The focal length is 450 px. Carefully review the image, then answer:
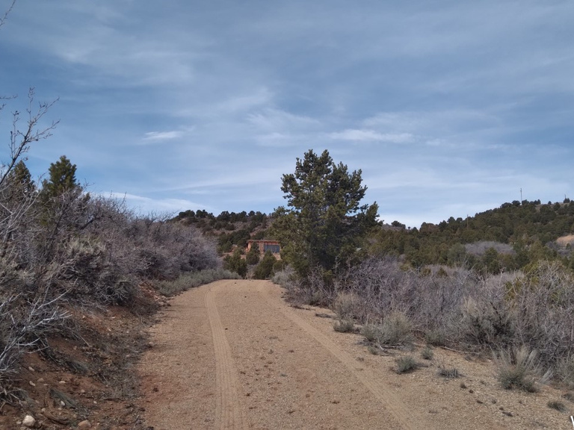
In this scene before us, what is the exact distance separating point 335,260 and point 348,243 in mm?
898

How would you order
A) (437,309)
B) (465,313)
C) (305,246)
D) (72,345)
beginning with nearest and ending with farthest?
1. (72,345)
2. (465,313)
3. (437,309)
4. (305,246)

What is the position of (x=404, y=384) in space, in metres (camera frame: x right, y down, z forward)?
(1.82, 2.63, 7.16)

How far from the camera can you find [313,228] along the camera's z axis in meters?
18.0

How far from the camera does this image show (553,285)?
10111mm

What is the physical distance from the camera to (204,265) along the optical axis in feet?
101

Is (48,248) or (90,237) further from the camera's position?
(90,237)

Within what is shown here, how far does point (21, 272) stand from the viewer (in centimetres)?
694

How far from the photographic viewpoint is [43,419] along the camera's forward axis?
4.97m

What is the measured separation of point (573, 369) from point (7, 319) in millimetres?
9114

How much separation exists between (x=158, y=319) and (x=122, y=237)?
7.83 meters

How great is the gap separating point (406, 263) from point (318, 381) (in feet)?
55.4

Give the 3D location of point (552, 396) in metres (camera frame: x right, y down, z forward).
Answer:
(3.80, 2.62, 6.77)

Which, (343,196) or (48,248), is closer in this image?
(48,248)

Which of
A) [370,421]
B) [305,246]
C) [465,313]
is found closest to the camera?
[370,421]

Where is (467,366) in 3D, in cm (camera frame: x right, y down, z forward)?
(332, 280, 861)

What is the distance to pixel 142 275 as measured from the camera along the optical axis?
800 inches

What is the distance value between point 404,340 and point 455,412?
12.5 ft

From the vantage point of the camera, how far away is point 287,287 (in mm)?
18805

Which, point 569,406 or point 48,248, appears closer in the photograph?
point 569,406

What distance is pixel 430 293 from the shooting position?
43.7 ft

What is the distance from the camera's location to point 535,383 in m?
7.15

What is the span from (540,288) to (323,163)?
34.3ft
